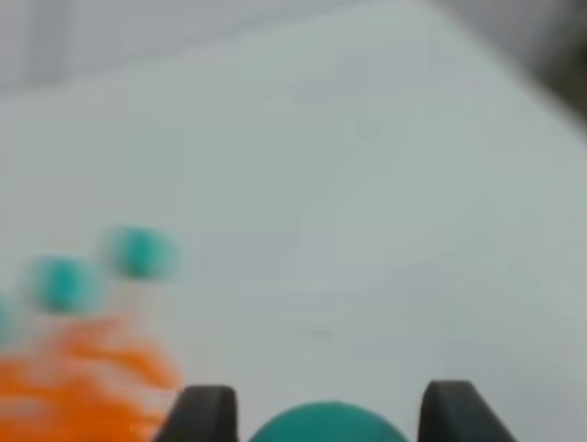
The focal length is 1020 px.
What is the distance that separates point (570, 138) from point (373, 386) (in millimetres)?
291

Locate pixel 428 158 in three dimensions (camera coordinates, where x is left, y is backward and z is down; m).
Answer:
(-0.086, -0.650, -0.040)

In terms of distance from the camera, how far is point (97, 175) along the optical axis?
1.843 feet

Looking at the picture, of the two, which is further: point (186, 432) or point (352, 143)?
point (352, 143)

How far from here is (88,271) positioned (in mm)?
516

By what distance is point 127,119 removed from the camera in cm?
59.5

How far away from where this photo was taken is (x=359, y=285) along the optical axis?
1.816 ft

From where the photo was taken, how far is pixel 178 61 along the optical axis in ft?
2.081

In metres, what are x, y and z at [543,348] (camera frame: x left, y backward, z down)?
(-0.137, -0.563, 0.069)

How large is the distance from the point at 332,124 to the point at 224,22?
93mm

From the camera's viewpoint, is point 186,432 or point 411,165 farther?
point 411,165

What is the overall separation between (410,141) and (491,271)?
11.0cm

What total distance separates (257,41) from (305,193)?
13.7cm

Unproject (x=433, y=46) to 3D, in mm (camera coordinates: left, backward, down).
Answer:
(-102, -742, -126)

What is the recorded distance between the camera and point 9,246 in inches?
20.29

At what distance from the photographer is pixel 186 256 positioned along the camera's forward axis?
1.763ft

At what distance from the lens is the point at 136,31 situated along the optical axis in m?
0.599

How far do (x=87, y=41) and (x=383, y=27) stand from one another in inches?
9.60

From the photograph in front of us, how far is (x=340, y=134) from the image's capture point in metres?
0.640

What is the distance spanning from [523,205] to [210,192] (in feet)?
0.667

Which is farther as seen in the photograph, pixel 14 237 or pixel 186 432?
pixel 14 237
